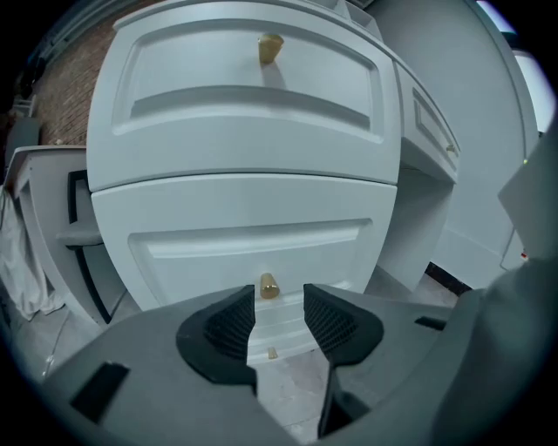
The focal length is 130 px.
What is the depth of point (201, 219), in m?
0.106
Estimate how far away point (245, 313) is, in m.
0.082
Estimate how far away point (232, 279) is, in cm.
13.6
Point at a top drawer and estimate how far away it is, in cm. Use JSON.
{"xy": [198, 121], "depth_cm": 8.0}
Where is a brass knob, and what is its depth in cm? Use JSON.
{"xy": [270, 290], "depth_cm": 12.9}
